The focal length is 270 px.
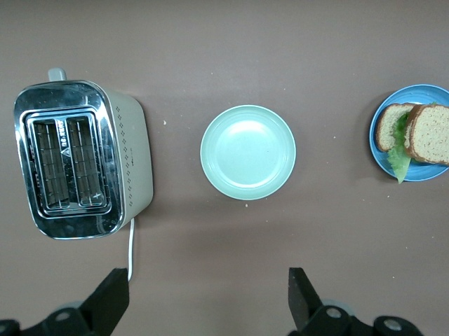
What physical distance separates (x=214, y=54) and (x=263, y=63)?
10.5 cm

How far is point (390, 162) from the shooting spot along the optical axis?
53.0cm

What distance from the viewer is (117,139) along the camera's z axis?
1.376 ft

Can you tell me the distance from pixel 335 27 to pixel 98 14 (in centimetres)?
48.9

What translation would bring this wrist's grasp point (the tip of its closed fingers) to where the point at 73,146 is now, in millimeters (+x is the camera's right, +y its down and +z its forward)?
(-231, -100, 260)

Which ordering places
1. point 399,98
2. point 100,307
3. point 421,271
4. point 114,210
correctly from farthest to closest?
point 421,271 > point 399,98 > point 114,210 > point 100,307

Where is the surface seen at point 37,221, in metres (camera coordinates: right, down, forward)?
(-0.301, 0.079, 0.427)

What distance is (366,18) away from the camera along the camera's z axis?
1.796 ft

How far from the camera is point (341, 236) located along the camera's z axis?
0.609 meters

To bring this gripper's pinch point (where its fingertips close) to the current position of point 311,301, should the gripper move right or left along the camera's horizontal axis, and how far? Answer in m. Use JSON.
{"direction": "right", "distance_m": 0.047}

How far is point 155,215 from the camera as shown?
24.11 inches

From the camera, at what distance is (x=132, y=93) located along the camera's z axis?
579 mm

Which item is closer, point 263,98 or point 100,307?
point 100,307

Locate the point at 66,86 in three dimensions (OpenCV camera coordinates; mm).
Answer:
(-238, -126, 399)

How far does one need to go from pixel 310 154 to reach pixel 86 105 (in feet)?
1.431

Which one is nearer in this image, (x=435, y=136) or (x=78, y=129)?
(x=78, y=129)

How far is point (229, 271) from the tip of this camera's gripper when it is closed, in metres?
0.492

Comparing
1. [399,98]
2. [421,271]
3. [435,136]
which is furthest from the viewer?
[421,271]

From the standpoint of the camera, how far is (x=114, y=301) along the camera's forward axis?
132mm

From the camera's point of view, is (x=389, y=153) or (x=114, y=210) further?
(x=389, y=153)

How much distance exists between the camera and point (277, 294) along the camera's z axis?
0.630 meters

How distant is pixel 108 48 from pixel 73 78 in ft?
0.331

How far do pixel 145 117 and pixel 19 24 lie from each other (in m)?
0.322

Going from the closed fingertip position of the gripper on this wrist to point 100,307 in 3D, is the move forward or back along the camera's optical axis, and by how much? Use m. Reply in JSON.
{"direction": "back", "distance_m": 0.047}

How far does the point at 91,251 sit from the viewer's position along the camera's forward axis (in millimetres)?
627

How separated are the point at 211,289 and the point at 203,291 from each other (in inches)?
0.73

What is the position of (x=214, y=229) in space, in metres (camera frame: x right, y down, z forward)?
(-0.028, 0.132, 0.613)
